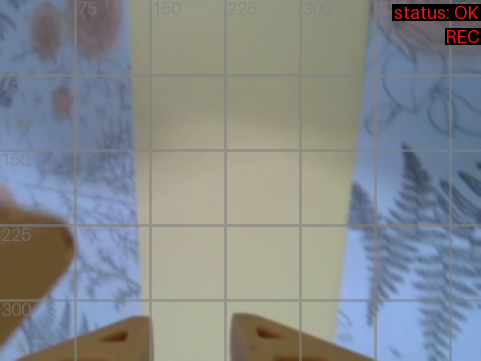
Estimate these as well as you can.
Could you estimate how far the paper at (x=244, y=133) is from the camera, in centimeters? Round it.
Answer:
15 centimeters
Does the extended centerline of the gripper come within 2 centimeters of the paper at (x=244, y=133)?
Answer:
no
